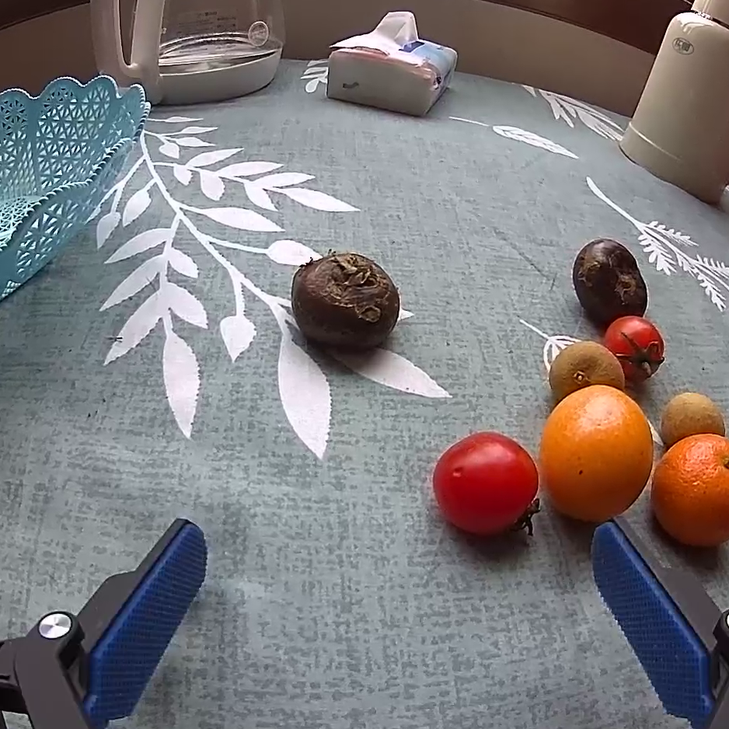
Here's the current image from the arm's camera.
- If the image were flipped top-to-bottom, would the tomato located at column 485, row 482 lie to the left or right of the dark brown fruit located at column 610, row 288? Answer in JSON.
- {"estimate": "left"}
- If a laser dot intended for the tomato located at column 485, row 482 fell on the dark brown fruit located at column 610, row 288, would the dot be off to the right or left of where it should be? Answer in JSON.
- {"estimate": "right"}
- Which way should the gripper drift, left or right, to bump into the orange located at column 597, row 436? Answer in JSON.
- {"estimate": "right"}
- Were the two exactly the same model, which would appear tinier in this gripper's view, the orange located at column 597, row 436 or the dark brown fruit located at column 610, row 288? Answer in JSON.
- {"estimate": "the dark brown fruit"}
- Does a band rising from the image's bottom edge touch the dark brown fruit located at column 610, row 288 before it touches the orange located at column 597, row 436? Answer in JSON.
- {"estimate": "no"}
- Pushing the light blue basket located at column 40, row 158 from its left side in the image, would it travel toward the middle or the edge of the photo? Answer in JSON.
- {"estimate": "the middle"}
